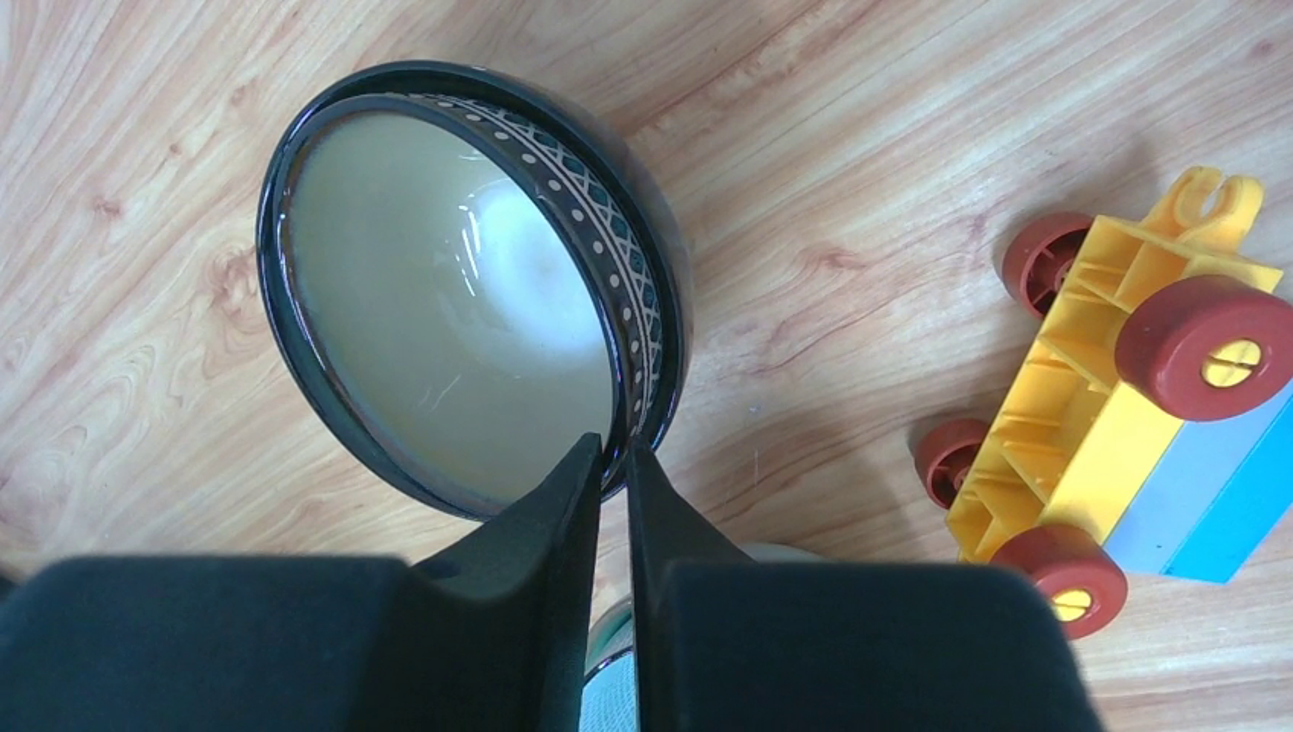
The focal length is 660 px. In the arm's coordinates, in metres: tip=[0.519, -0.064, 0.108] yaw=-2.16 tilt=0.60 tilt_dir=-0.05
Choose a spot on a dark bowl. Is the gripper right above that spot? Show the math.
Dark bowl: pixel (554, 148)
Spot straight below the gripper: (705, 339)
Error right in the image ≈ -0.015 m
Error up in the image ≈ 0.064 m
Image right, in the arm's axes = (cos(yaw), sin(yaw)) = (cos(-2.16), sin(-2.16)) = (-0.556, -0.831)
Image up, in the arm's axes = (-sin(yaw), cos(yaw)) = (0.831, -0.556)
Move = error right × image right + error up × image up = -0.015 × (-0.556, -0.831) + 0.064 × (0.831, -0.556) = (0.062, -0.023) m
Goal = tip + move = (0.519, -0.064) + (0.062, -0.023) = (0.581, -0.087) m
Length of the move = √(0.062² + (-0.023)²) = 0.066 m
Lined up (within 0.02 m)? 0.066 ≥ 0.02, so no
